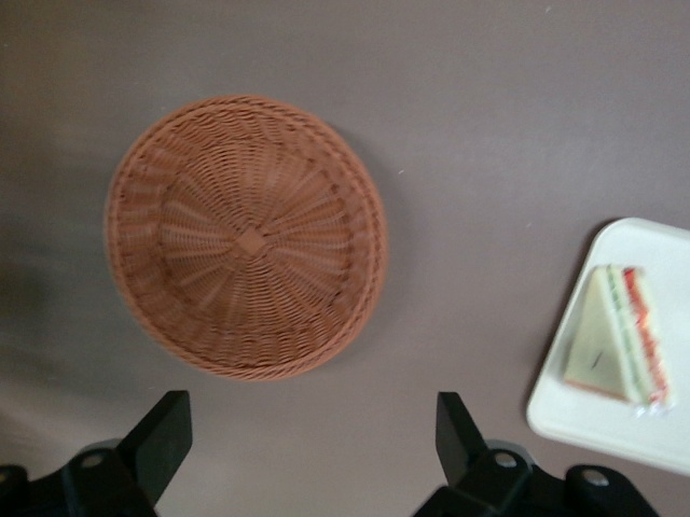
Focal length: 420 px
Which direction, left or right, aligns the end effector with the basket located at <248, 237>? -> Left, judging by the image.
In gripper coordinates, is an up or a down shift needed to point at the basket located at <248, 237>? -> For pointing at the basket located at <248, 237>, the required vertical shift in the end effector's frame is up.
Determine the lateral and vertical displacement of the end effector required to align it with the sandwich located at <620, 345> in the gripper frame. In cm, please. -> It's 28.1 centimetres to the right and 6.7 centimetres down.
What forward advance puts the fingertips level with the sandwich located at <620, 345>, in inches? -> It's 9.2 inches.
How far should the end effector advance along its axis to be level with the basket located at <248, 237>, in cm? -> The basket located at <248, 237> is 30.7 centimetres ahead.
